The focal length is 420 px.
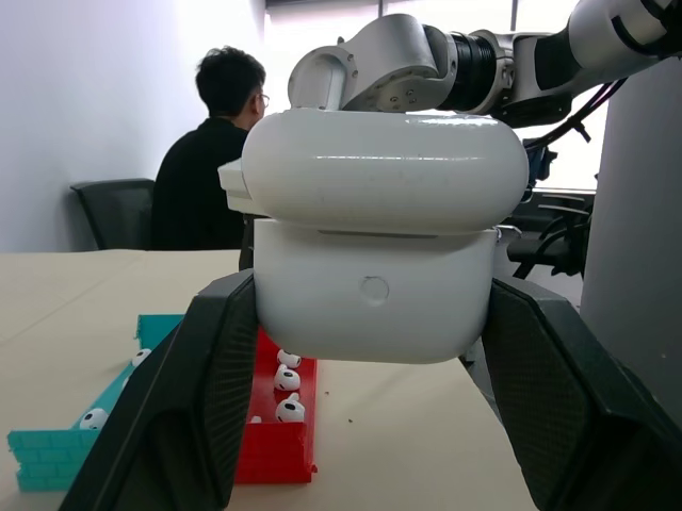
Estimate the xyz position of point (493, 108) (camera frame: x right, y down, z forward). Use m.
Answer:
(0.119, -0.119, 0.326)

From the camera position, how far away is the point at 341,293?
0.274ft

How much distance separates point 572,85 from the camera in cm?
29.4

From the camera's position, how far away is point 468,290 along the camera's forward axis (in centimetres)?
8.4

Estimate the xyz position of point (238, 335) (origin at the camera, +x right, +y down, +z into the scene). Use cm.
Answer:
(-1.9, 1.4, 7.8)

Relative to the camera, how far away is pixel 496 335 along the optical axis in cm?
8.8

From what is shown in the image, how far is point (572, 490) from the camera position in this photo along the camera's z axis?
6.3cm

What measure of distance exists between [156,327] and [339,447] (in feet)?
0.595

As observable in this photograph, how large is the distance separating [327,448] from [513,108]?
27.7 cm

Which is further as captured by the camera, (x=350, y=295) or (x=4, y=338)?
(x=4, y=338)

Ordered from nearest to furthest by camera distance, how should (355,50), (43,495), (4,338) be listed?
(43,495)
(355,50)
(4,338)

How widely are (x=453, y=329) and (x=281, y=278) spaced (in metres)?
0.036

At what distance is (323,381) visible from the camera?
300 millimetres

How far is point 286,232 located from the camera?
0.279ft

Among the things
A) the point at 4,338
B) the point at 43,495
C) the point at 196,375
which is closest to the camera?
the point at 196,375

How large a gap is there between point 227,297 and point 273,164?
0.084 feet

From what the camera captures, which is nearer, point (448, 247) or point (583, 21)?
point (448, 247)

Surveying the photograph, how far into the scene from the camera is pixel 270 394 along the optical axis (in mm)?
250

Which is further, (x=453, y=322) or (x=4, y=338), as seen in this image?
(x=4, y=338)

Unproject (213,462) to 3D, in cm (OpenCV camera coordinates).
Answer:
(-2.0, 3.1, 6.4)

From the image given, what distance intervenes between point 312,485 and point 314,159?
183mm

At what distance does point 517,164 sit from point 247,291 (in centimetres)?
5.7

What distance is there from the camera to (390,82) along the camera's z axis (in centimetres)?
26.0
